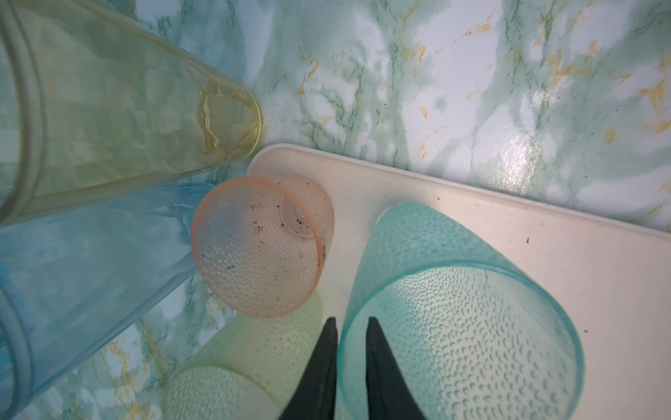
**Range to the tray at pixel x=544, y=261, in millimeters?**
178 millimeters

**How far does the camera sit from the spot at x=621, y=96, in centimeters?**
15 centimeters

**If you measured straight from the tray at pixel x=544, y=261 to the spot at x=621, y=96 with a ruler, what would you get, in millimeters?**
115 millimeters

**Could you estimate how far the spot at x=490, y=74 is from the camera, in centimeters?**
16 centimeters

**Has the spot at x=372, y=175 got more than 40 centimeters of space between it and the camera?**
No

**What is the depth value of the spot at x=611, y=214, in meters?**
0.17 meters

